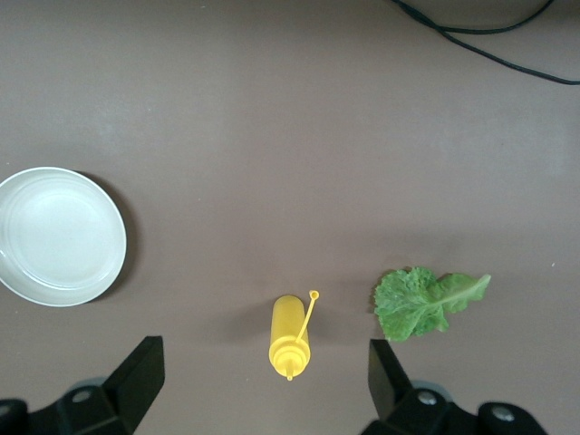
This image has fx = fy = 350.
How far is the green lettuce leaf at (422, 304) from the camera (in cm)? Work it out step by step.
Physical size ≈ 13.8 cm
Edges: (375, 304), (467, 304)
Size in pixels = 467 − 375 = 92 px
Distance = focal length × physical size ÷ size in pixels = 350 × 13.8 ÷ 92 = 52.5 cm
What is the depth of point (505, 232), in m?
0.538
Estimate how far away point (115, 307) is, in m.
0.530
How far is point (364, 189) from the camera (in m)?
0.520
